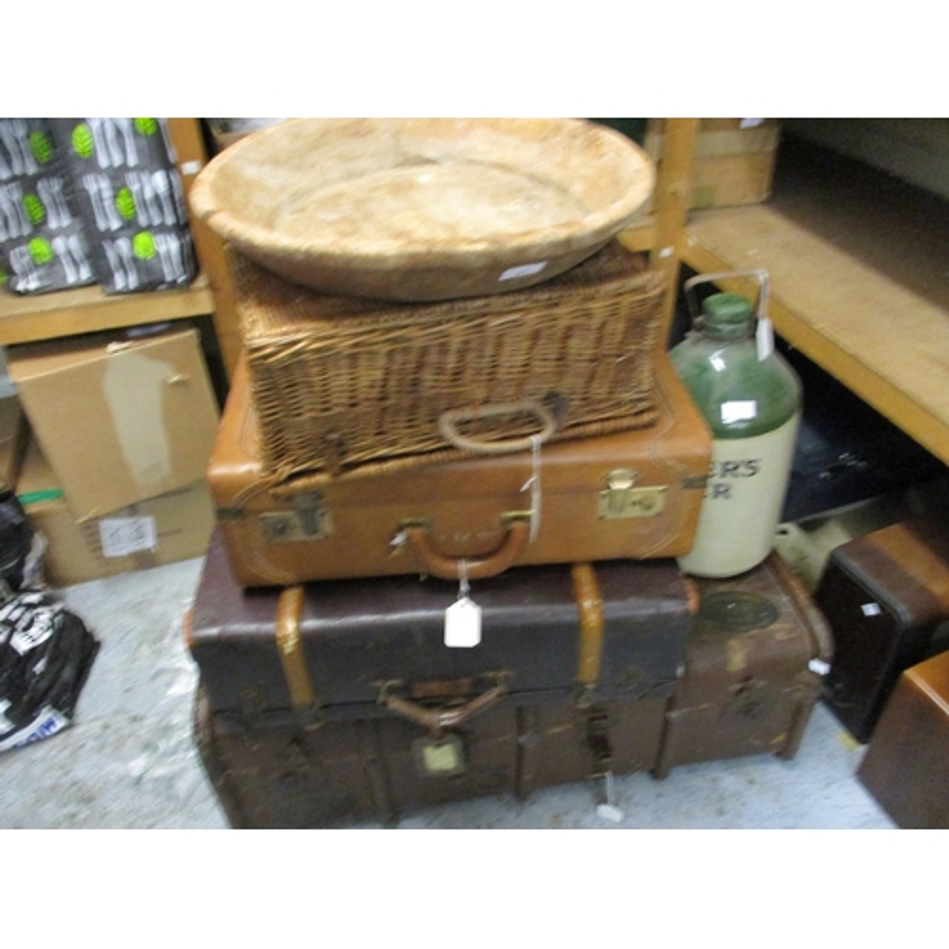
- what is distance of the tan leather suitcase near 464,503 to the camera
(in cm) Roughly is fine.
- 133 centimeters
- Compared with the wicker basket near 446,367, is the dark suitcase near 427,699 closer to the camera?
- No
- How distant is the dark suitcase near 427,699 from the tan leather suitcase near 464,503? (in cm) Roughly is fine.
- 28 centimeters
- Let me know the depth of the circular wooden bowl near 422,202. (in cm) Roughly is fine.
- 133 centimeters
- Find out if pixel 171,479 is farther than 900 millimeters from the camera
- Yes
